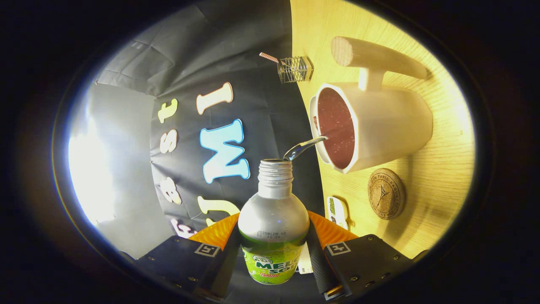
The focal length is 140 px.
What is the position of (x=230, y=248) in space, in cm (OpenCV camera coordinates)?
(-3.2, 7.8, 7.8)

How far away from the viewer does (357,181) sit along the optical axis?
0.742 feet

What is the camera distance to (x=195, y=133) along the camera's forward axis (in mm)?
738

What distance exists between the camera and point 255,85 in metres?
0.680

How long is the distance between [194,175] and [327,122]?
2.654 feet

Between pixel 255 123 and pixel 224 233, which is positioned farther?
pixel 255 123

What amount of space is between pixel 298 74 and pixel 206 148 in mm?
619

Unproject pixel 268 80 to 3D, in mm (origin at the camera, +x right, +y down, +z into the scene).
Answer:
(-33, -496, 668)

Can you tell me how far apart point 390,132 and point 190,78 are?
1.184m

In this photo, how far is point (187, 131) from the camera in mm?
757

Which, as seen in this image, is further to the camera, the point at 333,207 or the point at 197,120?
the point at 197,120

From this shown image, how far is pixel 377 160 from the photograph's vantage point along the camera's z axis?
0.250 feet

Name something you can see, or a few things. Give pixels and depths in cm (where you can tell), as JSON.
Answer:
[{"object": "wooden table", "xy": [425, 177]}, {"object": "round cork coaster", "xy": [386, 193], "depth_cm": 13.0}, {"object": "thin clear stream", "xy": [305, 145]}, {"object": "green label", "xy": [272, 267]}, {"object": "long cylindrical handle", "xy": [379, 57]}]

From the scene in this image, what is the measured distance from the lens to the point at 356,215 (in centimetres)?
22.6

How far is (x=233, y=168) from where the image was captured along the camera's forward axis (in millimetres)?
661

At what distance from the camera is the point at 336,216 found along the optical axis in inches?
12.21

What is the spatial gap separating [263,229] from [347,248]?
0.202ft

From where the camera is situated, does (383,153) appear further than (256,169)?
No
